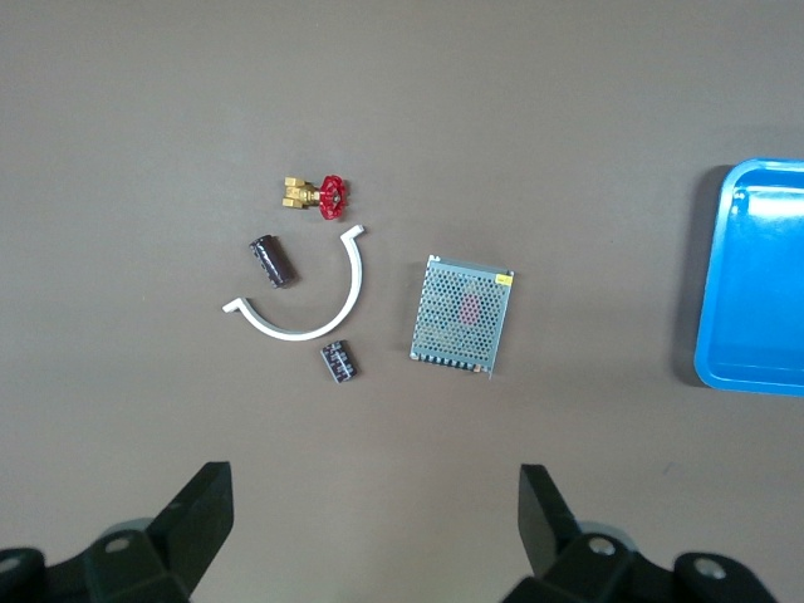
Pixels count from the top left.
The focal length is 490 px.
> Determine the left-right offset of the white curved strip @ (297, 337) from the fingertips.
Left: 12.4 cm
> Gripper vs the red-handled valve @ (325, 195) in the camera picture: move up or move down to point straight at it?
Up
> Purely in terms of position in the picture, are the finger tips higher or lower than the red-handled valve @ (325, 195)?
Lower
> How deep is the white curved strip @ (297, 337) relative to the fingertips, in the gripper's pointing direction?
43.2 cm
